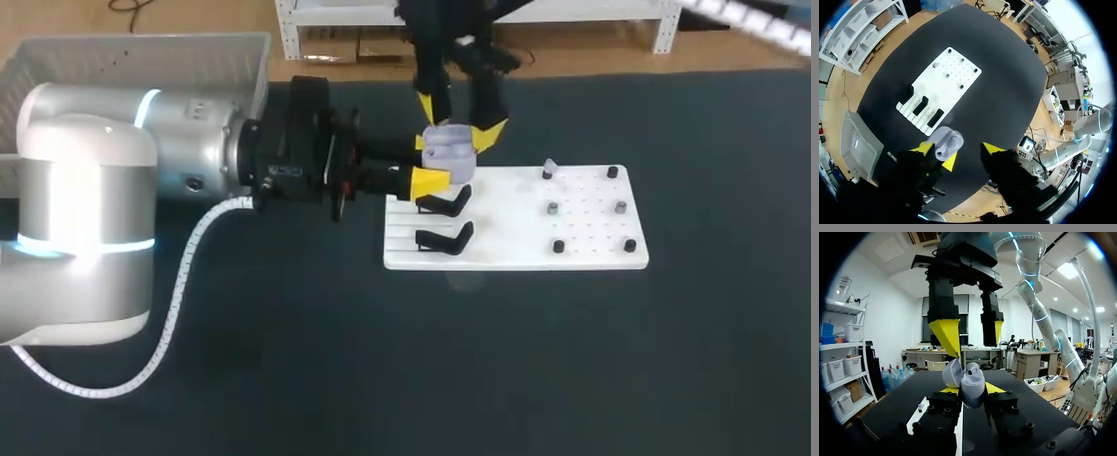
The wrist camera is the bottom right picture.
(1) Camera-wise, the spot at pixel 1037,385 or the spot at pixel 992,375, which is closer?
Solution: The spot at pixel 992,375.
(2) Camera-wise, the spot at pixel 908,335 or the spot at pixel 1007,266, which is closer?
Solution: The spot at pixel 1007,266.
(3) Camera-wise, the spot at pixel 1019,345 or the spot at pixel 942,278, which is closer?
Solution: The spot at pixel 942,278.
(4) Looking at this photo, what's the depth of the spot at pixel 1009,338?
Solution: 3.08 m.
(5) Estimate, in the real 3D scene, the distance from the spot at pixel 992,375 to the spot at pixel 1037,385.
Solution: 1.27 m.
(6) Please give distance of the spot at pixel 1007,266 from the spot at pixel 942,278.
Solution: 2.19 m.
